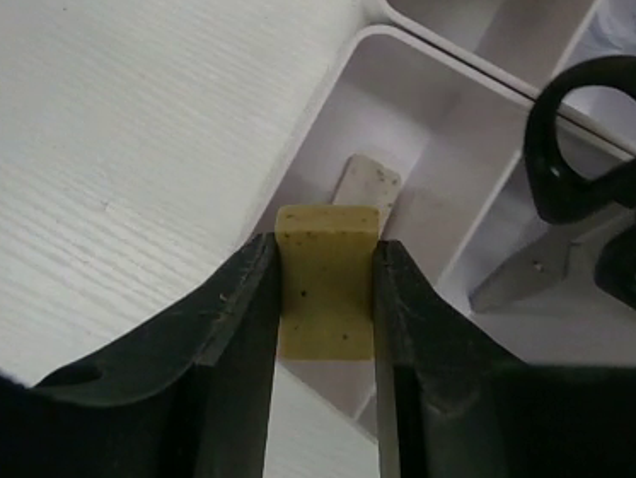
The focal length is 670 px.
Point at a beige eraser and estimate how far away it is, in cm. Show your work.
Pixel: (328, 241)
Opposite edges: (326, 205), (326, 359)
Size in pixels = 359 - 205 = 154 px
Real size ≈ 3.3 cm
Distance from the camera = focal length × real size / size in pixels = 670 × 3.3 / 154 = 14.4 cm
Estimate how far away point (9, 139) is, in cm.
24.4
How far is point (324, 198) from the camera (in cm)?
24.9
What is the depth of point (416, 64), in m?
0.18
